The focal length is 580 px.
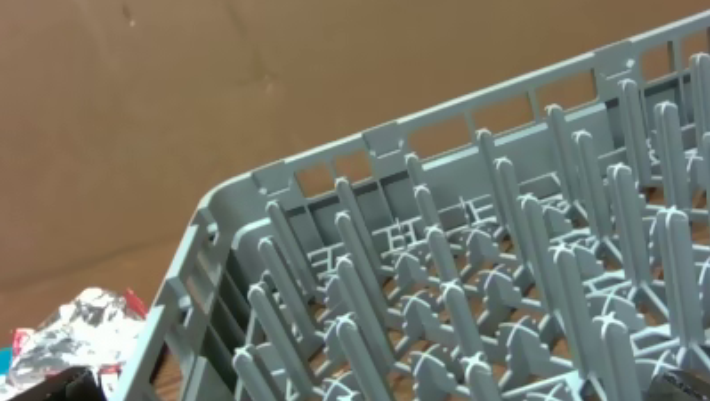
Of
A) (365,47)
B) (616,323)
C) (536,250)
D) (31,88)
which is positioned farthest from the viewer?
(31,88)

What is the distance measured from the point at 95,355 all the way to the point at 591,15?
52.9 cm

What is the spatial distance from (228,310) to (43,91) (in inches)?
14.52

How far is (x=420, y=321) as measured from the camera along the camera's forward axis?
0.357m

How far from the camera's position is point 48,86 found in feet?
1.995

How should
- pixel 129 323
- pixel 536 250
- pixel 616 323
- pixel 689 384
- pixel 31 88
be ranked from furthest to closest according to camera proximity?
pixel 31 88 → pixel 129 323 → pixel 536 250 → pixel 616 323 → pixel 689 384

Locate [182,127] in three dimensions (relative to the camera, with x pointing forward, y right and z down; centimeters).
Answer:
(61.9, -18.3, -7.8)

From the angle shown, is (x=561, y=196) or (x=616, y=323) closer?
(x=616, y=323)

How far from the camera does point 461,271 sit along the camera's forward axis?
1.329 ft

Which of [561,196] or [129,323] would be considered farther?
[129,323]

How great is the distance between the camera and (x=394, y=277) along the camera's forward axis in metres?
0.437

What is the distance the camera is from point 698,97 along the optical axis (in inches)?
15.54

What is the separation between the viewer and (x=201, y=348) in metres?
0.356

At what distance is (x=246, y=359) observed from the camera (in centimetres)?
27.6

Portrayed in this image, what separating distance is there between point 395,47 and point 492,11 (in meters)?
0.099

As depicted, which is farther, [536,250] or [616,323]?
[536,250]

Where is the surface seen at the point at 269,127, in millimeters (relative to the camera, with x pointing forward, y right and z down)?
(613, -90, -77)

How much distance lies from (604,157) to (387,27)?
0.244 metres

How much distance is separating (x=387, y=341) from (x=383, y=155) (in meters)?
0.161

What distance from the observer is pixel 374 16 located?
55.8cm

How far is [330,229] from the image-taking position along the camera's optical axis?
1.546ft

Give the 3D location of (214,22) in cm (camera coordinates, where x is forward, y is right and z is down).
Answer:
(56.9, -13.8, -17.5)

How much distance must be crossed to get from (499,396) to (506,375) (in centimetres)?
6.7
